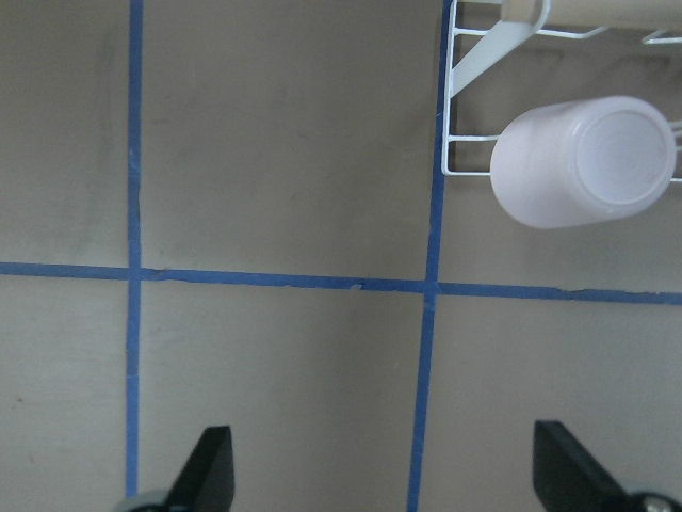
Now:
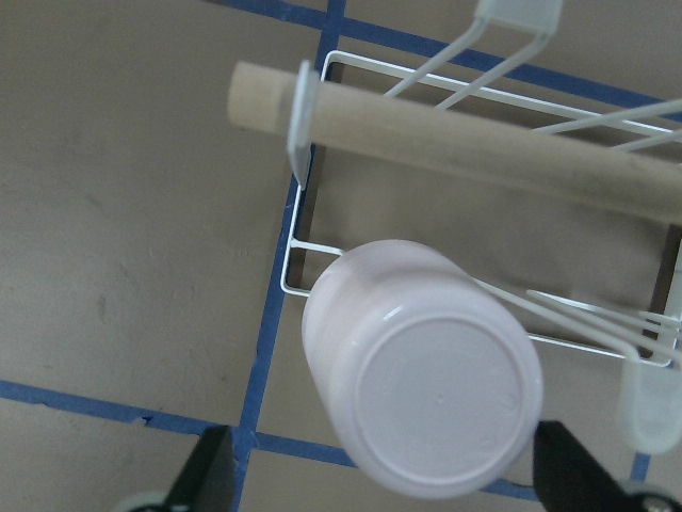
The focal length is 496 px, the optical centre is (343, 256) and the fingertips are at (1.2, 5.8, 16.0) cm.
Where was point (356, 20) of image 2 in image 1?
out of view
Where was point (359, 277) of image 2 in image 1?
[547, 116]
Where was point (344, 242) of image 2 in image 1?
[482, 132]
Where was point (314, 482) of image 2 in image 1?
[484, 312]
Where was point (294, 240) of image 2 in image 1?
[450, 136]
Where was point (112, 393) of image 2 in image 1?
[334, 269]
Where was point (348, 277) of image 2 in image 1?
[535, 123]
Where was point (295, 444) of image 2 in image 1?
[467, 286]
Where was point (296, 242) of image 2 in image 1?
[452, 137]
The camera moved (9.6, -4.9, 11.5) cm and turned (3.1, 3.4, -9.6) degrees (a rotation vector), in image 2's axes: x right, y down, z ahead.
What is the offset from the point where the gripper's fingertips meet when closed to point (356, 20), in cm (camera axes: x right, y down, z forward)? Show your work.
In image 1: out of view, so can't triangulate
Depth ≈ 27.2 cm
Right of the camera = (x − centre x) × depth / focal length = (356 − 343) × 27.2 / 496 = 0.7 cm
Down from the camera = (y − centre y) × depth / focal length = (20 − 256) × 27.2 / 496 = -12.9 cm
Offset = (right, down, depth) − fingertips = (0.7, -12.9, 27.2) − (1.2, 5.8, 16.0) = (-0.5, -18.7, 11.2) cm
Would the fingertips close on that exact spot? no
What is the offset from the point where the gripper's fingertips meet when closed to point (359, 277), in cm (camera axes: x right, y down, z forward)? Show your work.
In image 1: (547, 116)
Lens distortion: small
Corrected for the turn = (547, 116) rotated by (-3.1, -3.4, 9.6) degrees = (529, 179)
Parallax in x = 529 − 359 = 170 px
Pixels from centre = 529 − 343 = 186 px
Depth = (focal length × move right − pixels from centre × move ahead) / parallax = (496 × 9.6 − 186 × 11.5) / 170 = (4761.6 − 2139) / 170 = 2622.6 / 170 = 15.4 cm
Right of the camera = (x − centre x) × depth / focal length = (359 − 343) × 15.4 / 496 = 0.5 cm
Down from the camera = (y − centre y) × depth / focal length = (277 − 256) × 15.4 / 496 = 0.7 cm
Offset = (right, down, depth) − fingertips = (0.5, 0.7, 15.4) − (1.2, 5.8, 16.0) = (-0.7, -5.1, -0.6) cm
Would the fingertips close on that exact spot? no
